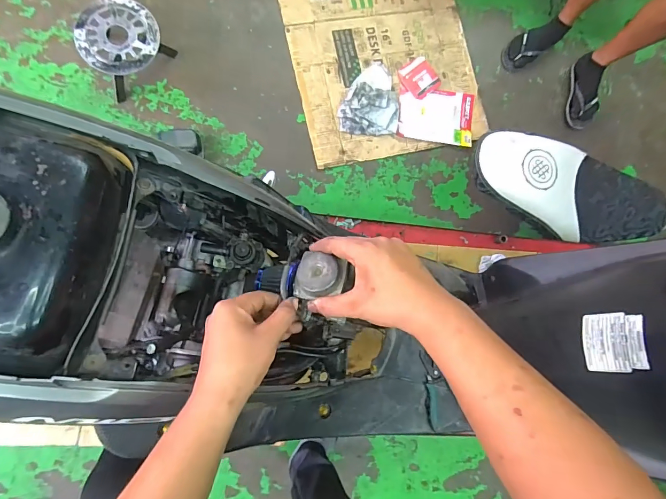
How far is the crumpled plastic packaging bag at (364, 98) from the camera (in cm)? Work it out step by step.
Endpoints: (374, 62), (373, 136)
Physical size ≈ 24.7 cm
Size in pixels = √((374 − 373)² + (136 − 62)²) = 74 px
Focal length ≈ 370 px
Depth = focal length × physical size / size in pixels = 370 × 24.7 / 74 = 123.5 cm
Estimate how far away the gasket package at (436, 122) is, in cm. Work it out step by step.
Endpoints: (399, 118), (472, 118)
Physical size ≈ 25.2 cm
Size in pixels = 472 − 399 = 73 px
Depth = focal length × physical size / size in pixels = 370 × 25.2 / 73 = 127.7 cm
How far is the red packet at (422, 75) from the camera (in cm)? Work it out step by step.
Endpoints: (408, 63), (429, 93)
Physical size ≈ 12.3 cm
Size in pixels = √((429 − 408)² + (93 − 63)²) = 37 px
Depth = focal length × physical size / size in pixels = 370 × 12.3 / 37 = 123.0 cm
